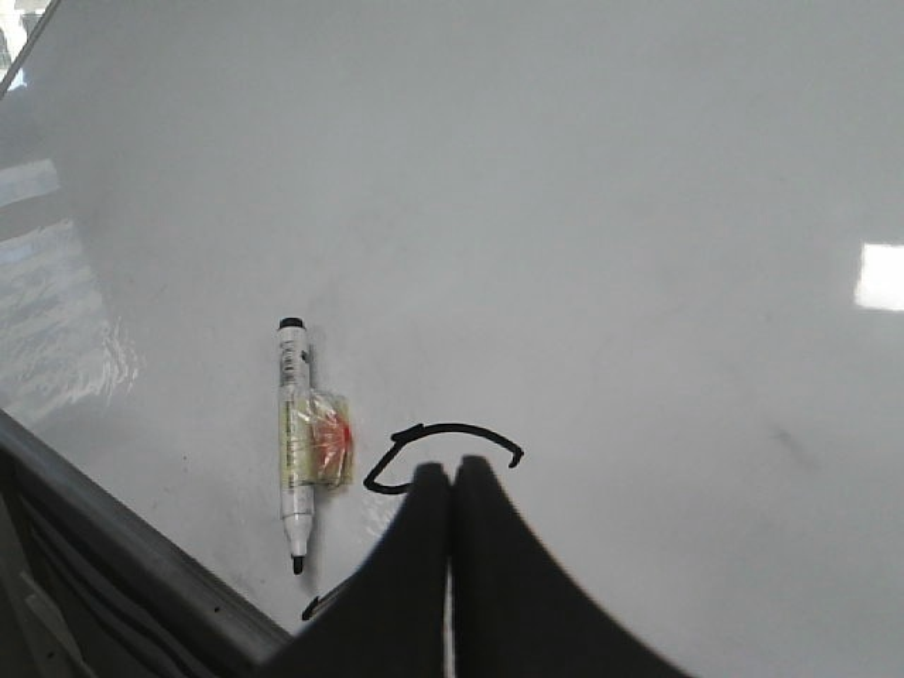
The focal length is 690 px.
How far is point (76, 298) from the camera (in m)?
0.53
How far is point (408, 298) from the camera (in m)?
0.36
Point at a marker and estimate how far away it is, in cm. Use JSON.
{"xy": [297, 493], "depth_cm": 32.6}
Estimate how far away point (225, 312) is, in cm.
43.3
